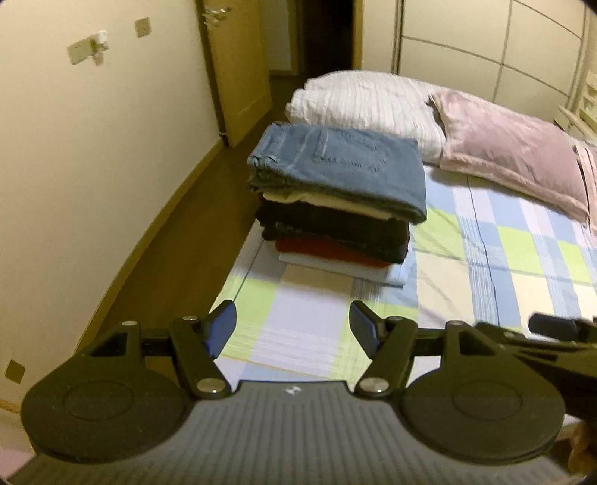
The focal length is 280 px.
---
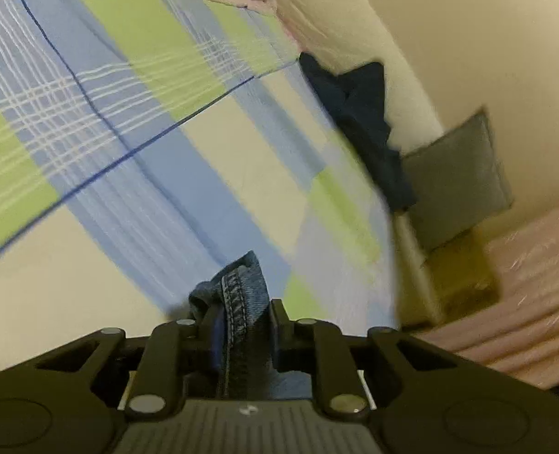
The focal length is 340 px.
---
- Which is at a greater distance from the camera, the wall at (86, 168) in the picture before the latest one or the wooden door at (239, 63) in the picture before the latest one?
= wooden door
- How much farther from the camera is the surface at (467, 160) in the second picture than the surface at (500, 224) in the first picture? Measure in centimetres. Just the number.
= 27.0
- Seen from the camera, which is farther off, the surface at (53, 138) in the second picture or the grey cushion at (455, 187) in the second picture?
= grey cushion at (455, 187) in the second picture
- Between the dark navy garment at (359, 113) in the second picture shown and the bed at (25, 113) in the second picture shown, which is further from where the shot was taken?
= dark navy garment
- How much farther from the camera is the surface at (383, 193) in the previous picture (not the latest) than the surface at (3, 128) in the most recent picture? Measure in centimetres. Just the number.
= 27.6
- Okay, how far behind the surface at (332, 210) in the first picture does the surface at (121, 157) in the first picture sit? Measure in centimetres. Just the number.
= 61.8
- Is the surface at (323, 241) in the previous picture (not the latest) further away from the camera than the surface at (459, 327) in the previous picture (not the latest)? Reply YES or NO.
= YES
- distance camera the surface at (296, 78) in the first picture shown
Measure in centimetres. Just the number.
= 308.5
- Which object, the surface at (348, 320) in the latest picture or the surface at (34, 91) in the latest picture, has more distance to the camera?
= surface at (348, 320) in the latest picture
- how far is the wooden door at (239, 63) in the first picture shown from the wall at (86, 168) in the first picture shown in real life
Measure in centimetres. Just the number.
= 137.3
